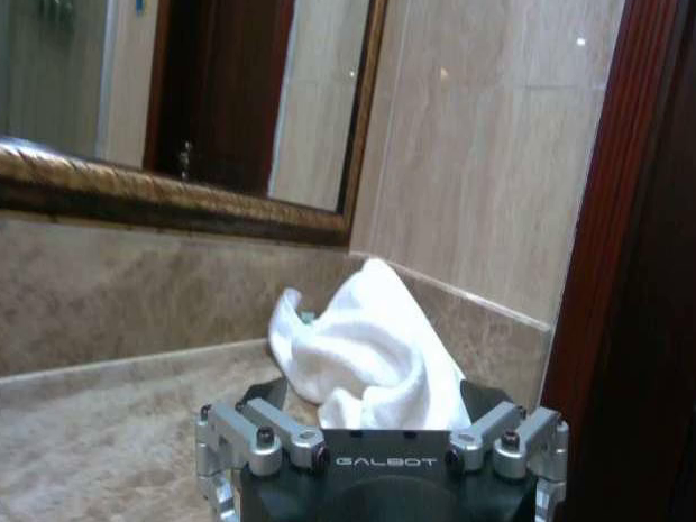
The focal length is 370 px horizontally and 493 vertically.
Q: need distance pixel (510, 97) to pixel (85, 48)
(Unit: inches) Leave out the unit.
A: 74.9
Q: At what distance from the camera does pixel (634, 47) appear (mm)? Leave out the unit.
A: 507
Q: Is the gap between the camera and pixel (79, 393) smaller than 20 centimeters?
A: No
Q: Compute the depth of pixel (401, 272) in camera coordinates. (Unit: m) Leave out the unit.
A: 0.729
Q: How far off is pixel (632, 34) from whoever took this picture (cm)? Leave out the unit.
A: 50.8
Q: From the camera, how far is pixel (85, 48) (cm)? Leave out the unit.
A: 171.5
